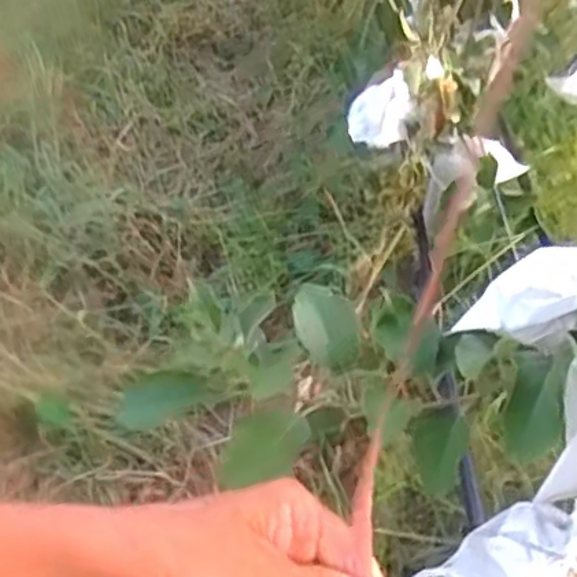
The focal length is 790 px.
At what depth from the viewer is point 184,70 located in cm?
239.1

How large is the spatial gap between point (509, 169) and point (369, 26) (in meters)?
0.98

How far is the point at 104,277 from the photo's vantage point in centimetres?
165.5

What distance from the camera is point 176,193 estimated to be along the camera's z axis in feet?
6.32

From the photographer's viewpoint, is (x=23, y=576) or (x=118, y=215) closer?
(x=23, y=576)

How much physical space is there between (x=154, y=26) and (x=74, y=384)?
4.523ft

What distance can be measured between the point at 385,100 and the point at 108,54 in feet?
4.13

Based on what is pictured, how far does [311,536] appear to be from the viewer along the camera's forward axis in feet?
1.25

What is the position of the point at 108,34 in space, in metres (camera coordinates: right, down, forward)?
(-0.497, -0.700, 2.115)

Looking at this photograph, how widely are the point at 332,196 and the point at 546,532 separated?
117.3cm

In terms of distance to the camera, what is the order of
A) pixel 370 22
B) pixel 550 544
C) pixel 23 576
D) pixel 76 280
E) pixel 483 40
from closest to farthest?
pixel 23 576 → pixel 550 544 → pixel 483 40 → pixel 76 280 → pixel 370 22

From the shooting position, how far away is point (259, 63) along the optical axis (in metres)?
2.45

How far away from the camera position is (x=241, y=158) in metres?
2.00

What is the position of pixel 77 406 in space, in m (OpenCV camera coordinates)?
(-0.370, 0.204, 1.409)

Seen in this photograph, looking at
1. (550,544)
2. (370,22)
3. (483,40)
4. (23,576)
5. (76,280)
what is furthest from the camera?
(370,22)

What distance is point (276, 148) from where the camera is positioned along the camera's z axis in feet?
6.55

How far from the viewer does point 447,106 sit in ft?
3.53

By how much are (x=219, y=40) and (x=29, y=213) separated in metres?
1.13

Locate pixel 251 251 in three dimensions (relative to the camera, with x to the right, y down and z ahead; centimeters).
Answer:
(-7.7, -7.9, 164.2)

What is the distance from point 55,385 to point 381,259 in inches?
24.66

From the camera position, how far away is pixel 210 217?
1.75 m

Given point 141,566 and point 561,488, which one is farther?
point 561,488

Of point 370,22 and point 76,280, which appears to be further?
point 370,22
